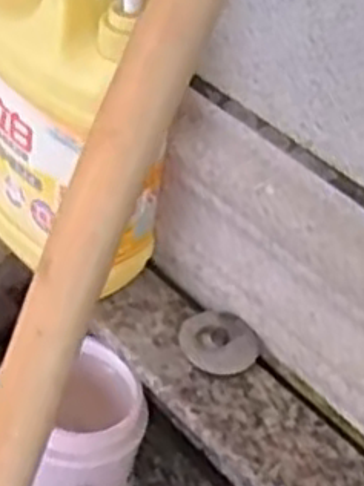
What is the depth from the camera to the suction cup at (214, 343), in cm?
57.2
